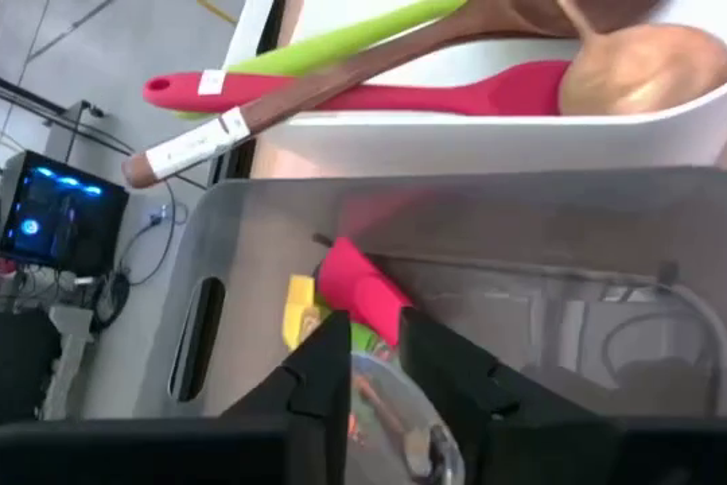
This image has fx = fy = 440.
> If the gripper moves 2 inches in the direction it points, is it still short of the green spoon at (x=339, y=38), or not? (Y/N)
Y
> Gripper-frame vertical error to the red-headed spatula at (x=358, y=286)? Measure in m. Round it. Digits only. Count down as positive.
0.03
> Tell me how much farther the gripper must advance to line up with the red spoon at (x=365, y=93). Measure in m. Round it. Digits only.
0.06
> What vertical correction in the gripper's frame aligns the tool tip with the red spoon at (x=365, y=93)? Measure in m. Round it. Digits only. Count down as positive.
-0.05
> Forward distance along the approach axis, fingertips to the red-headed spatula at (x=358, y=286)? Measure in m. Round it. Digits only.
0.08
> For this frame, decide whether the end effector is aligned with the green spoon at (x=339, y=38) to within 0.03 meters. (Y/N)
N
